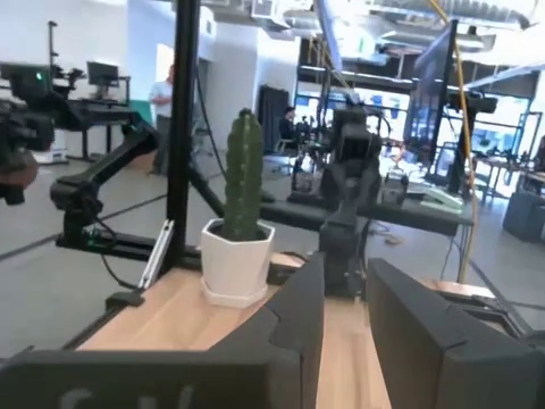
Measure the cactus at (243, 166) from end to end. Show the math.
Physical span ≈ 23.6 cm
Edges: (239, 241), (247, 110)
Span in the image = √((247 - 239)² + (241 - 110)²) = 131 px
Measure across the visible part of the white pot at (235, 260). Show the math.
Physical span ≈ 12.5 cm
Edges: (202, 260), (268, 267)
Span in the image = √((268 - 202)² + (267 - 260)²) = 66 px
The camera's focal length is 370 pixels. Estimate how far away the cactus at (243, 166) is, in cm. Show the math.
Depth = focal length × physical span / span in the image = 370 × 23.6 / 131 = 66.7 cm
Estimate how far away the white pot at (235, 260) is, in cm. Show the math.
Depth = focal length × physical span / span in the image = 370 × 12.5 / 66 = 70.1 cm
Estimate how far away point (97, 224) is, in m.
0.869
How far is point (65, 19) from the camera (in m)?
4.593
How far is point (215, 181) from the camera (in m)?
0.807
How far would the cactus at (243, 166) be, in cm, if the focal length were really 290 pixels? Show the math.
Depth = focal length × physical span / span in the image = 290 × 23.6 / 131 = 52.2 cm
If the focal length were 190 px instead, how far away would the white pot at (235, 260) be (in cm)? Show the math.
Depth = focal length × physical span / span in the image = 190 × 12.5 / 66 = 36.0 cm
